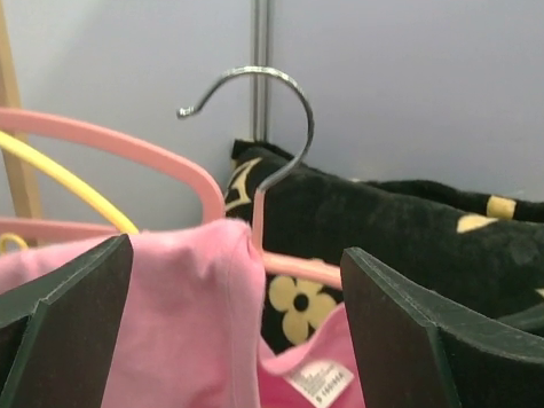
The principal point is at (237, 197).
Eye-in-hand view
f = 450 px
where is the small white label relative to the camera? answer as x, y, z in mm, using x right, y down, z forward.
(45, 100, 242)

